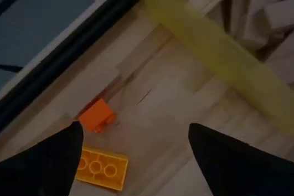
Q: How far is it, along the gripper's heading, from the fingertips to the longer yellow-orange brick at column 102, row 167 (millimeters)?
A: 54 millimeters
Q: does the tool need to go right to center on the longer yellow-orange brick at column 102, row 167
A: no
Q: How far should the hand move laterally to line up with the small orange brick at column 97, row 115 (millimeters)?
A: 37 millimeters to the left
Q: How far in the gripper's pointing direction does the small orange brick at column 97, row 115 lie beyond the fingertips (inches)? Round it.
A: 3 inches
